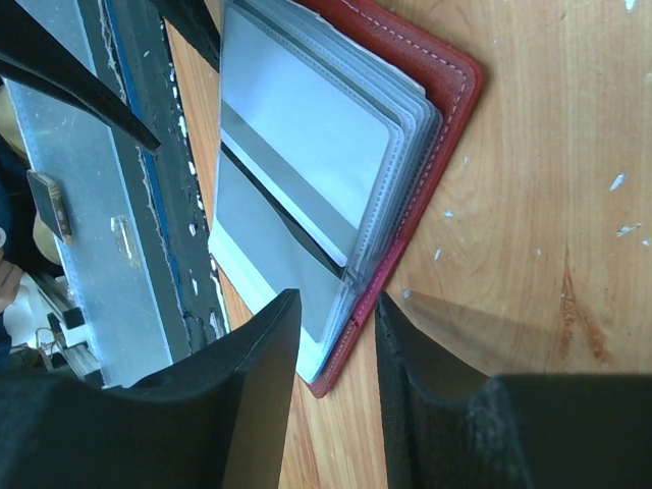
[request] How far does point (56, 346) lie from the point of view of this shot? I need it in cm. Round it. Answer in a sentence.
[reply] The camera is separated from point (56, 346) by 89 cm.
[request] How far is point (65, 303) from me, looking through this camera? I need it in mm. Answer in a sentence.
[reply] Point (65, 303) appears at a camera distance of 715 mm.
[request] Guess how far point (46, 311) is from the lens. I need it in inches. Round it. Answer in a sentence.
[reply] From the lens, point (46, 311) is about 35 in away.
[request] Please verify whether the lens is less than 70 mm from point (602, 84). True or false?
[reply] false
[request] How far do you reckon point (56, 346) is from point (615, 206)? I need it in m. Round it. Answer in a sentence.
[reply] A string stretched from point (56, 346) to point (615, 206) would measure 1.02 m.
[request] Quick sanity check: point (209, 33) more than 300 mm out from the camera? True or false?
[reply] false
